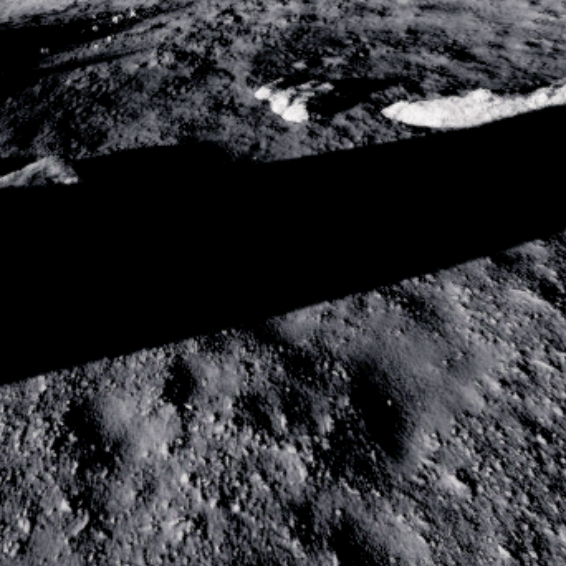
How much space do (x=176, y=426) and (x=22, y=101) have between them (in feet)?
43.9

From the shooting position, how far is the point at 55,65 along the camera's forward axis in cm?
1773

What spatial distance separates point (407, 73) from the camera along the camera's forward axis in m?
12.6

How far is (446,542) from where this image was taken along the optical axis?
13.5ft

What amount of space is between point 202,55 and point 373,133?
8905 mm

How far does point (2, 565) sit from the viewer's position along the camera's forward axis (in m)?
4.05

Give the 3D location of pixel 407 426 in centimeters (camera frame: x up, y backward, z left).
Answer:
(-126, -492, -107)

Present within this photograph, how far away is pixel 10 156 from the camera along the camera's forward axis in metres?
11.1

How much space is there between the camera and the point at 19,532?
426cm

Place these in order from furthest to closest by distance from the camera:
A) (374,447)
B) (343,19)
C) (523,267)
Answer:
1. (343,19)
2. (523,267)
3. (374,447)

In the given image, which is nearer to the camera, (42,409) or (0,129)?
(42,409)

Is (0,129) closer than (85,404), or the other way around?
(85,404)

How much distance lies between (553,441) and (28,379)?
5124 mm

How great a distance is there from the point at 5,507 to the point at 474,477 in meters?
3.97

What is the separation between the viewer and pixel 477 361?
17.9 feet

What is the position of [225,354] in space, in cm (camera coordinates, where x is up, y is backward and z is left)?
(-77, -574, 65)

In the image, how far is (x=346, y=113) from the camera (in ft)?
36.1

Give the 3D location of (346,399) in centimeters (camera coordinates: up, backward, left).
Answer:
(-110, -518, -57)

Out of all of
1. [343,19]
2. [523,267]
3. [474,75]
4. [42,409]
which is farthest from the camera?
[343,19]

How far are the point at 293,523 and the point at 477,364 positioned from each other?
2.40 m

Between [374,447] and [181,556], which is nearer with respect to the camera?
[181,556]

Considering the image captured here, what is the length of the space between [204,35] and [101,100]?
21.6 ft

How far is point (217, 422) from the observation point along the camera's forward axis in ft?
16.6
